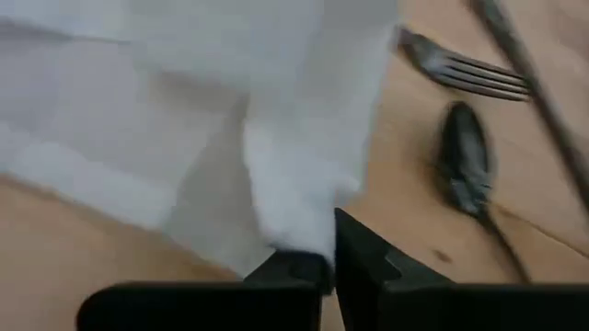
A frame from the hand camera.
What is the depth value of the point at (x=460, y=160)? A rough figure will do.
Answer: 14 cm
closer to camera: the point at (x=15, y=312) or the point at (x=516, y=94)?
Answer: The point at (x=15, y=312)
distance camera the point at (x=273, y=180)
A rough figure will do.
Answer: 12 cm
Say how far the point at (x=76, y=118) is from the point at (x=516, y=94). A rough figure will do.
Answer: 23 cm
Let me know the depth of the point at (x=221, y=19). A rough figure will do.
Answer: 14 cm
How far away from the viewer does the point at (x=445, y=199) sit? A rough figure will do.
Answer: 15 cm
